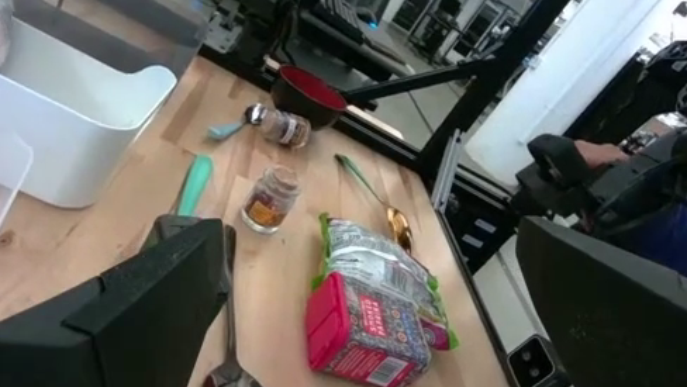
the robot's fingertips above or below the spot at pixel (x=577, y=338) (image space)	above
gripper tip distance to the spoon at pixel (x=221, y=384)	21.6 centimetres
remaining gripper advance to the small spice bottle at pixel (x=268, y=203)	28.4 centimetres
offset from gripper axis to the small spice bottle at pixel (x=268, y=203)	6.9 centimetres to the left, then 12.9 centimetres down
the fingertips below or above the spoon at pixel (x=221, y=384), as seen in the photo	above
